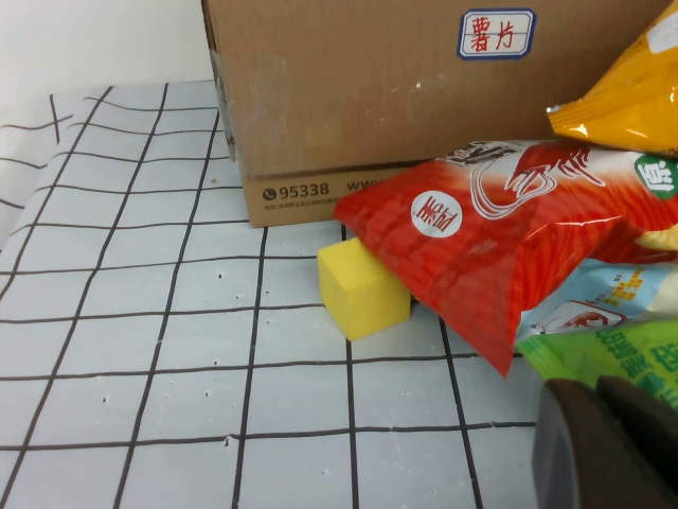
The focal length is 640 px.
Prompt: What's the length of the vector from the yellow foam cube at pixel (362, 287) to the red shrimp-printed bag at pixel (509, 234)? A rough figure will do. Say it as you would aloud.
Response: Three inches.

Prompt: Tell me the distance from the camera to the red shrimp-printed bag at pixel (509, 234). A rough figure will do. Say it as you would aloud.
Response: Nine inches.

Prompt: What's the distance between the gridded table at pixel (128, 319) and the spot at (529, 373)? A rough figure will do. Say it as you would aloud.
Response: Eight inches.

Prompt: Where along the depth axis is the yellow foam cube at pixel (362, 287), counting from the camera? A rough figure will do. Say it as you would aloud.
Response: Eleven inches.

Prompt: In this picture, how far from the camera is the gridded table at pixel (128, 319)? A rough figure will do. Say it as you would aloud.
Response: Thirteen inches.

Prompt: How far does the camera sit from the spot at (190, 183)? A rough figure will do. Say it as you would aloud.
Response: Seventeen inches.

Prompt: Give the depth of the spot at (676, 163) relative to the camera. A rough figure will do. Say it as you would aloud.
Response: Ten inches.

